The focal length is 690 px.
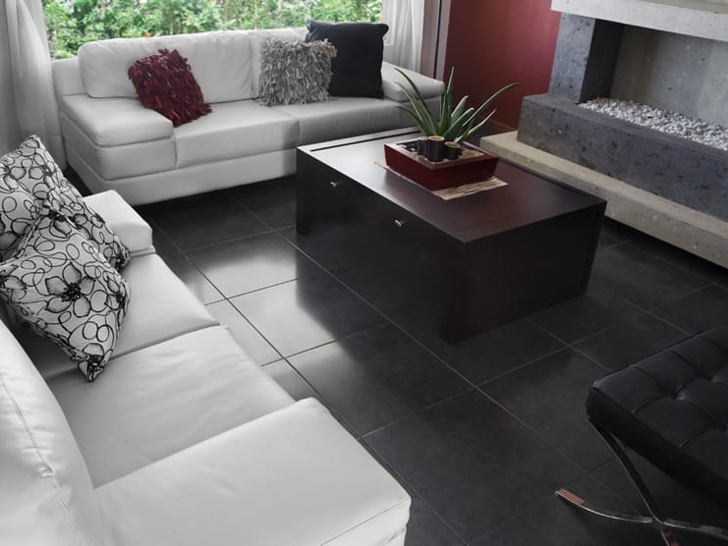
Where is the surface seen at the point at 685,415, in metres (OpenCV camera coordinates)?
(0.84, 0.37, 1.82)

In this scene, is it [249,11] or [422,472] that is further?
[249,11]

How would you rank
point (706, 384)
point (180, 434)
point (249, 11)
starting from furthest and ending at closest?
point (249, 11) → point (706, 384) → point (180, 434)

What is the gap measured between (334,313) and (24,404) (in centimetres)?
186

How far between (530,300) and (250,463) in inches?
73.0

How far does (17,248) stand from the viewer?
1943 mm

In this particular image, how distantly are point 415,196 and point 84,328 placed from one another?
5.19 feet

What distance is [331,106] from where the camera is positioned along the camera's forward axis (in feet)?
14.2

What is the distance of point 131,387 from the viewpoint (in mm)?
1815

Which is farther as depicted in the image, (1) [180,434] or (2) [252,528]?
(1) [180,434]

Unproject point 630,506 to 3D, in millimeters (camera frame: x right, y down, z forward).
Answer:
(807, 707, 2107)

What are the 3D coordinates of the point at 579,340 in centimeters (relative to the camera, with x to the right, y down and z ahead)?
(89, 28, 288)

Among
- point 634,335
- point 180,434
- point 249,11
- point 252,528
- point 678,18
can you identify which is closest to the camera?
point 252,528

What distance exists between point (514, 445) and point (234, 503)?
125cm

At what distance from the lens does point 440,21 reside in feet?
17.8

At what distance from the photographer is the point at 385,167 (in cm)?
330

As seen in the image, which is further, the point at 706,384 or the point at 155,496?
the point at 706,384

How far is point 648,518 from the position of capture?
1.98 m

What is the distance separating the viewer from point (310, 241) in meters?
3.56

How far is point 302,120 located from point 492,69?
6.36 feet

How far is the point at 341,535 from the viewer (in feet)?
4.34

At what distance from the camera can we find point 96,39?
15.0 ft

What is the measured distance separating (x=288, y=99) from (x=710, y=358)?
9.88ft
